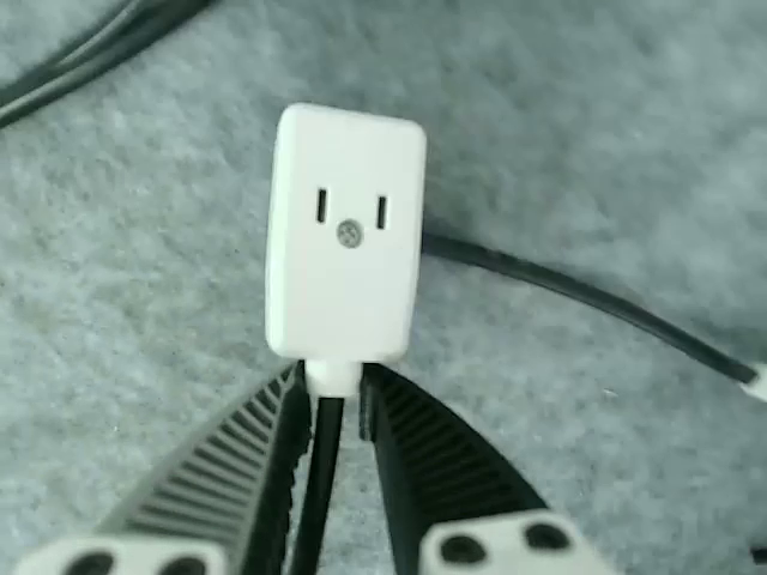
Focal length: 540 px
The estimated length of the white plug at pixel [348, 179] is 5.7 cm.
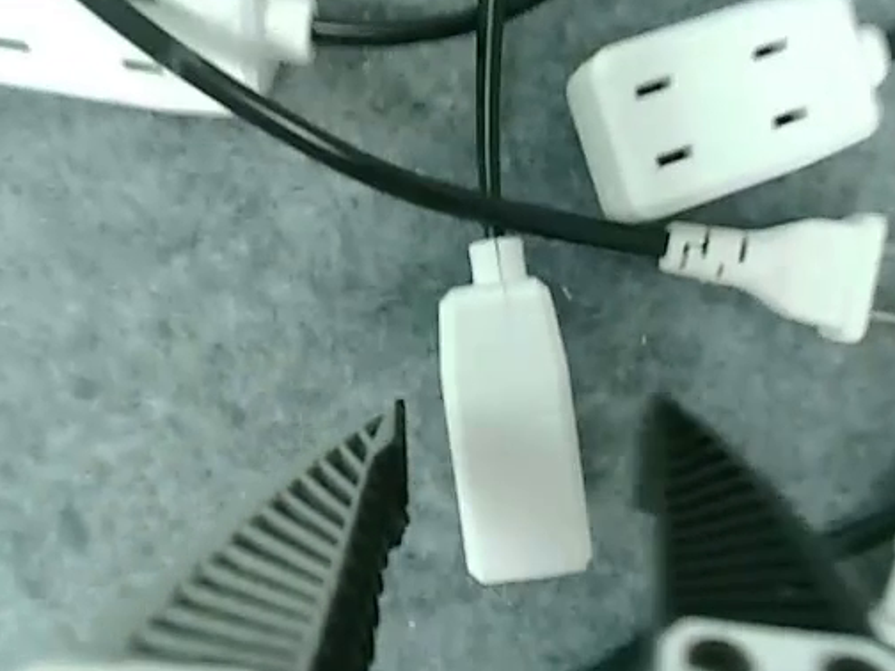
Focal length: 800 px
The estimated length of the separate outlet block at pixel [700, 109] is 5.5 cm.
